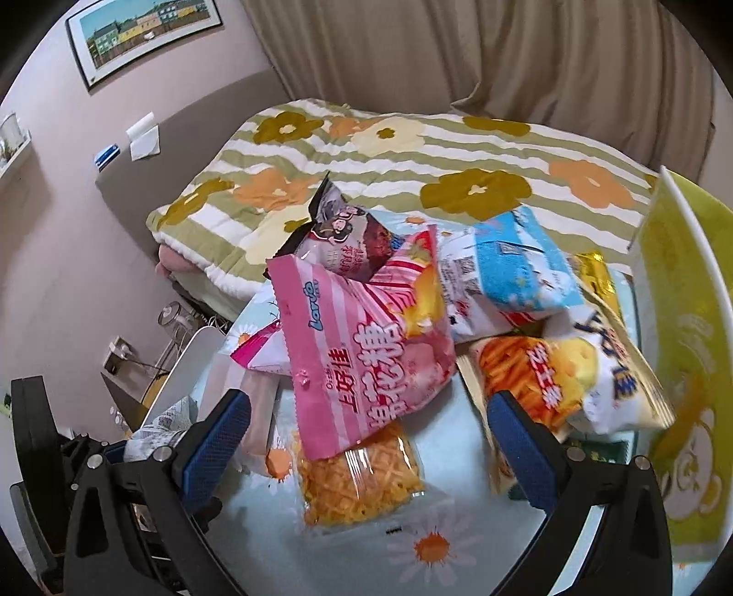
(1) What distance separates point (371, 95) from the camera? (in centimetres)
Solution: Point (371, 95) sits about 112.2 centimetres away.
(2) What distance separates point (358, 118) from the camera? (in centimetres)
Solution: 103.5 centimetres from the camera.
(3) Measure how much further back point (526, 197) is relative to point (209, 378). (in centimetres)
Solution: Looks like 32.6 centimetres.
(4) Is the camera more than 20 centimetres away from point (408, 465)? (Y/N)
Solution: N
